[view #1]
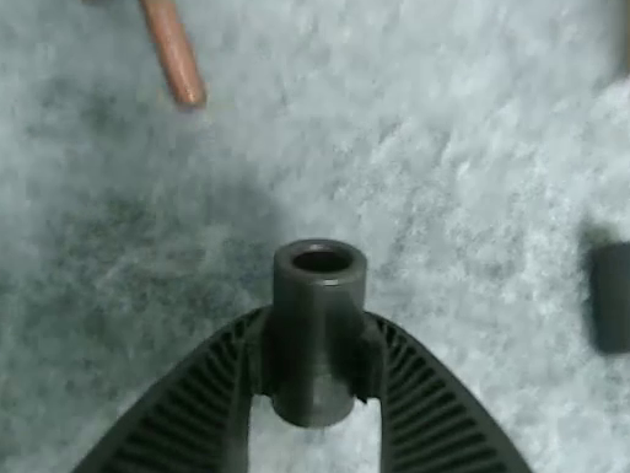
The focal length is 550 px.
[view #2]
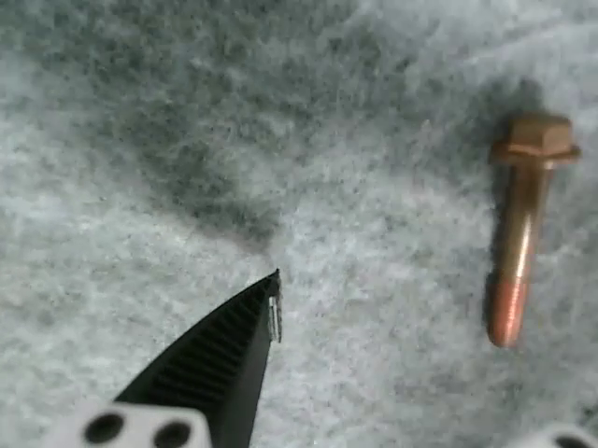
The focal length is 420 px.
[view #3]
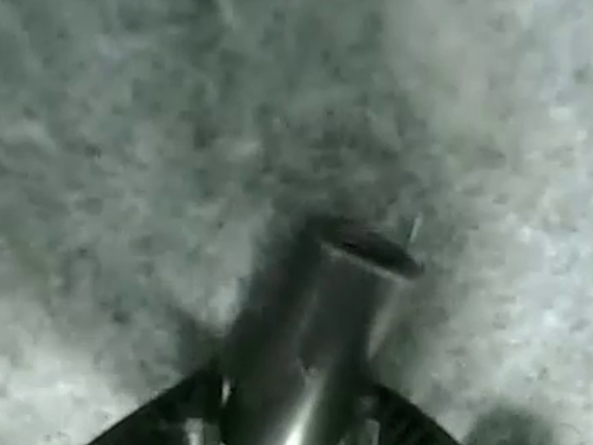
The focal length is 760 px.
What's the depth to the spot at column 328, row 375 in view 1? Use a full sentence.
The range from the camera to the spot at column 328, row 375 in view 1 is 10.9cm.
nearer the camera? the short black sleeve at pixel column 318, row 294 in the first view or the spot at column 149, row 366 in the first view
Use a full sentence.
For the short black sleeve at pixel column 318, row 294 in the first view versus the spot at column 149, row 366 in the first view, closer to the camera is the short black sleeve at pixel column 318, row 294 in the first view.
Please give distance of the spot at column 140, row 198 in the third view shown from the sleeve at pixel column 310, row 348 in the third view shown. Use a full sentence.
The Euclidean distance from the spot at column 140, row 198 in the third view shown to the sleeve at pixel column 310, row 348 in the third view shown measures 3.2cm.
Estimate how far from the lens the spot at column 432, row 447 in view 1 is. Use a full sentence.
In camera coordinates, the spot at column 432, row 447 in view 1 has a depth of 8.6cm.
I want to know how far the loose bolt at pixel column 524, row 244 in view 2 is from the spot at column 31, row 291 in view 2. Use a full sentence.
The distance from the loose bolt at pixel column 524, row 244 in view 2 to the spot at column 31, row 291 in view 2 is 15.3cm.
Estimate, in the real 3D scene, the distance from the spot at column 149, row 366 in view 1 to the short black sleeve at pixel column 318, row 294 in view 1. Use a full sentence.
The distance separating the spot at column 149, row 366 in view 1 and the short black sleeve at pixel column 318, row 294 in view 1 is roughly 6.5cm.
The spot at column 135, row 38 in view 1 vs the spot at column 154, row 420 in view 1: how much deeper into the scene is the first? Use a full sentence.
The spot at column 135, row 38 in view 1 is farther from the camera than the spot at column 154, row 420 in view 1 by 8.3cm.
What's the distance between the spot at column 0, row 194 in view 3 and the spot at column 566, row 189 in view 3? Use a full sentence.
The real-world distance between the spot at column 0, row 194 in view 3 and the spot at column 566, row 189 in view 3 is approximately 7.9cm.
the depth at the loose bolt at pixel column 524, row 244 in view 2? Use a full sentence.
The camera is separated from the loose bolt at pixel column 524, row 244 in view 2 by 12.4cm.
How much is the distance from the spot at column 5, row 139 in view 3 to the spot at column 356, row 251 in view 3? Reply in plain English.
Straight-line distance, the spot at column 5, row 139 in view 3 to the spot at column 356, row 251 in view 3: 5.0cm.
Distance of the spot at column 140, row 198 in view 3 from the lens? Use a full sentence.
The z-distance from the camera to the spot at column 140, row 198 in view 3 is 10.6cm.
